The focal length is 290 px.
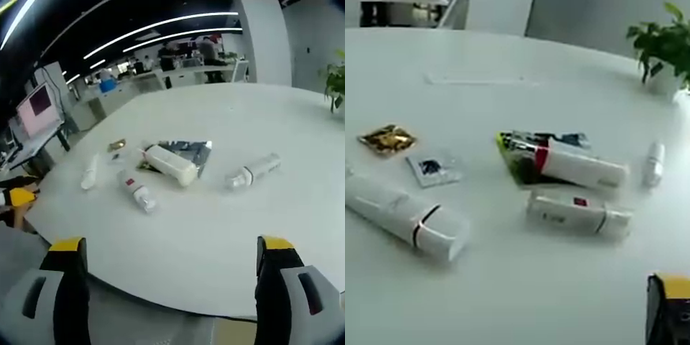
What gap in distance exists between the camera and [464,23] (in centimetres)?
261.6

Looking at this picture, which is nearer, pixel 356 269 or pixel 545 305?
pixel 356 269

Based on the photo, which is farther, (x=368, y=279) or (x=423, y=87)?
(x=423, y=87)

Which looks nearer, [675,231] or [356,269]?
[356,269]

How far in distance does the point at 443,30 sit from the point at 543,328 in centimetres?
111.0

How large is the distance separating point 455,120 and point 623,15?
283.1 cm

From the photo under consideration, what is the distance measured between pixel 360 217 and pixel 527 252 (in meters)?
0.167

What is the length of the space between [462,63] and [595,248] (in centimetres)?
58.7

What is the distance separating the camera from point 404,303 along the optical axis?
199 mm

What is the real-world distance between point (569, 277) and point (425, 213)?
0.482 ft

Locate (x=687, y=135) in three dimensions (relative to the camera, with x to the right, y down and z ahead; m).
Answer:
(0.484, -0.091, 0.705)

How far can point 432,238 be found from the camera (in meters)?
0.227

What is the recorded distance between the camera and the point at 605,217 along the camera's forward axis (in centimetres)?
30.4

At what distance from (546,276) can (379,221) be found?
162 mm

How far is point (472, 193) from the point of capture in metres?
0.324

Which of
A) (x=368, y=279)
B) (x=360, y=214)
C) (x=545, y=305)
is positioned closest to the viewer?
(x=368, y=279)

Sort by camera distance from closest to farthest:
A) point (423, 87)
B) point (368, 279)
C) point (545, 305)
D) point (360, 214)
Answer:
point (368, 279) < point (545, 305) < point (360, 214) < point (423, 87)

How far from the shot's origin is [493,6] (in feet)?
8.555

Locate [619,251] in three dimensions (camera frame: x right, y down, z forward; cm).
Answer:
(11.7, 8.9, 30.3)

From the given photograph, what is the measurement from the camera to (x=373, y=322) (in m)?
0.176

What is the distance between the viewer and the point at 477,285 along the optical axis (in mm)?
232

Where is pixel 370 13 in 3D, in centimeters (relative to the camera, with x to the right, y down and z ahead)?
(-209.1, -232.8, 333.0)

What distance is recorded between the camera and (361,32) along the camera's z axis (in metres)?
0.820
